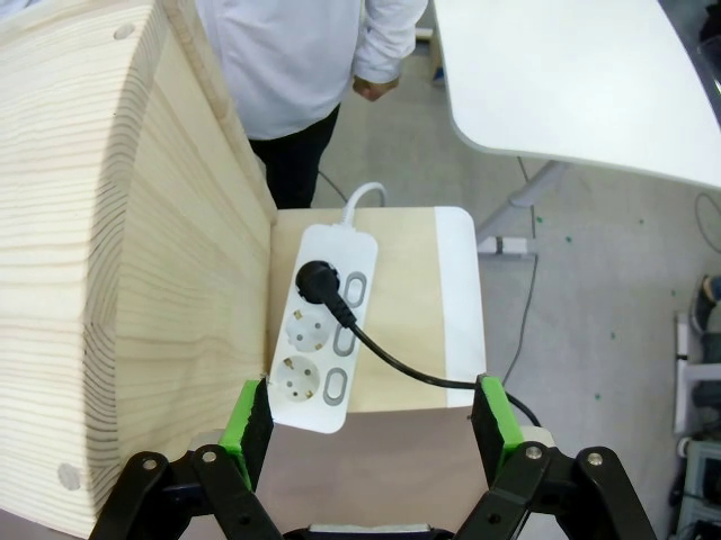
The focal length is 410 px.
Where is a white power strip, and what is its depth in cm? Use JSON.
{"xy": [317, 351], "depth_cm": 33.3}
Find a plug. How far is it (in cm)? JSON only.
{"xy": [317, 278], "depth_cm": 31.9}
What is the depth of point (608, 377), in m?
1.32
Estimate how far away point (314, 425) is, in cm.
32.1
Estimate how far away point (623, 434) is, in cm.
127.5
